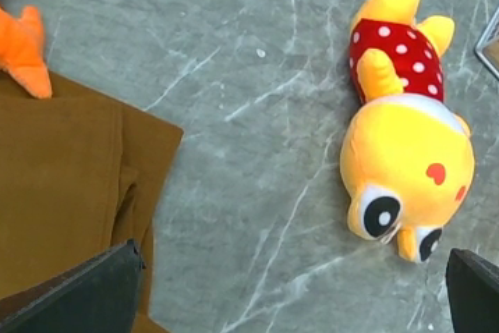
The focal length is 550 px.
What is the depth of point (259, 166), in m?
0.402
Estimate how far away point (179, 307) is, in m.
0.351
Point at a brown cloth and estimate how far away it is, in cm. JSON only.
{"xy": [2, 187], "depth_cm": 25.6}
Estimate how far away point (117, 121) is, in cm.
30.1
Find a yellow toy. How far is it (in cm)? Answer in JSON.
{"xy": [407, 155], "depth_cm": 36.2}
